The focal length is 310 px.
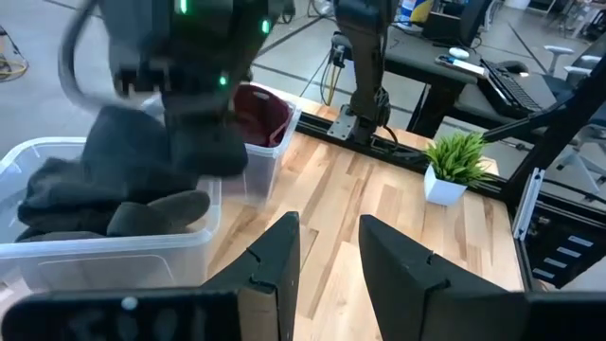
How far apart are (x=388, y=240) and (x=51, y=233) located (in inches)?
15.48

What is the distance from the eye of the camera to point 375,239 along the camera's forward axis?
3.47 inches

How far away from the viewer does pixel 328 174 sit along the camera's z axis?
742 mm

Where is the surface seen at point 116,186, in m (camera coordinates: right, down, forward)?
(-0.218, 0.015, 0.353)

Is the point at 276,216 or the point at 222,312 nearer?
the point at 222,312

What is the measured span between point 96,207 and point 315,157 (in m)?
0.52

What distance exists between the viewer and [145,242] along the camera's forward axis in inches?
13.44

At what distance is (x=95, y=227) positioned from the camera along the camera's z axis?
0.35 m

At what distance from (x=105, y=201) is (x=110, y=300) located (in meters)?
0.38

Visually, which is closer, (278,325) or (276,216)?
(278,325)

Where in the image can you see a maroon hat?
[261, 109]

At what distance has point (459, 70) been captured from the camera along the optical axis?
105.6 cm

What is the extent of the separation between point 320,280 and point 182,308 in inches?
19.89

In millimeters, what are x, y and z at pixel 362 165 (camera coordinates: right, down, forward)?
(149, -22, 808)

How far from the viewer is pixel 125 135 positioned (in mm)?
343

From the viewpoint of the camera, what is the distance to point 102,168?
0.35m

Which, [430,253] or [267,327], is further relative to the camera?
[430,253]

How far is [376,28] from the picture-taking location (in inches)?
19.02
